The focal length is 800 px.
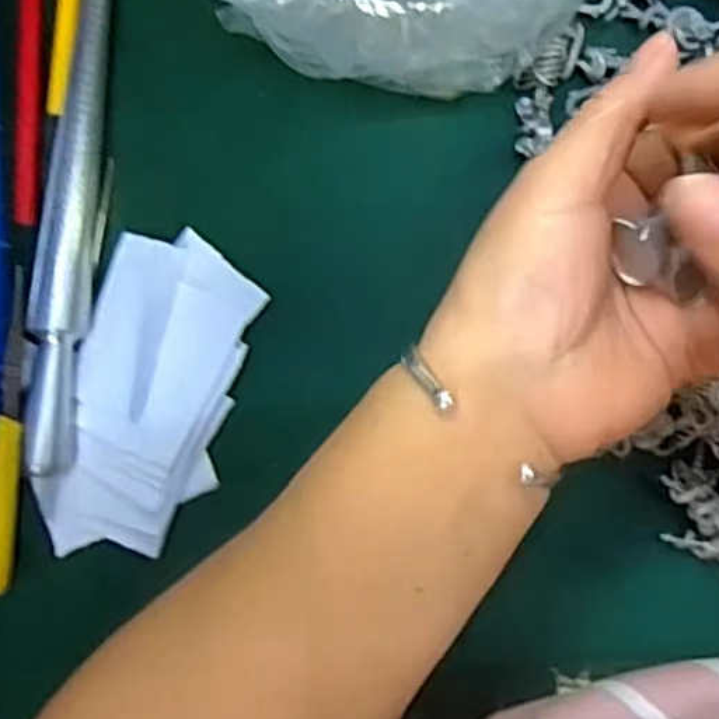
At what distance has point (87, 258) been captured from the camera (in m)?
0.375

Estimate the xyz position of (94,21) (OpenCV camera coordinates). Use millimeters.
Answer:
(-116, -153, 382)

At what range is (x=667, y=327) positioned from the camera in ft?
0.770

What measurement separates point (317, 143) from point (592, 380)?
19.9 centimetres

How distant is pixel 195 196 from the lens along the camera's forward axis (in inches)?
14.61

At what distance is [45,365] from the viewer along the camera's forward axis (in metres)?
0.368

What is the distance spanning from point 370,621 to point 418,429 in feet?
0.180

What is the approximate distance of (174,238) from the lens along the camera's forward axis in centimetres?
37.0

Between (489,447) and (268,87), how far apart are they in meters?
0.223

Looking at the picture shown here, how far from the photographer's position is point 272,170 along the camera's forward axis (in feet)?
1.205

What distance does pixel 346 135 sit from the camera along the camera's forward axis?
0.362 metres

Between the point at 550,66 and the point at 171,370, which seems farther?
the point at 171,370

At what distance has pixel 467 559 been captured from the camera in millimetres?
225

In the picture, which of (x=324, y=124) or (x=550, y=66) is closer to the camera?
(x=550, y=66)

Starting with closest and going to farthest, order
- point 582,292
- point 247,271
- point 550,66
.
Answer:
point 582,292 < point 550,66 < point 247,271

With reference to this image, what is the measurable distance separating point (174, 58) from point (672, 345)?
26.5 cm

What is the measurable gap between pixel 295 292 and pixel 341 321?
0.025 metres

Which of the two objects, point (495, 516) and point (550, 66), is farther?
point (550, 66)

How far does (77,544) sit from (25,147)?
178 millimetres

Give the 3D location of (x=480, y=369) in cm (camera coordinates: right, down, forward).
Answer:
(3.3, 0.2, 21.4)

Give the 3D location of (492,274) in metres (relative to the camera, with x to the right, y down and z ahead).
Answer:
(0.037, -0.023, 0.213)

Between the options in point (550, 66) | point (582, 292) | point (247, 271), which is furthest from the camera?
point (247, 271)

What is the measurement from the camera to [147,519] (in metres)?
0.358
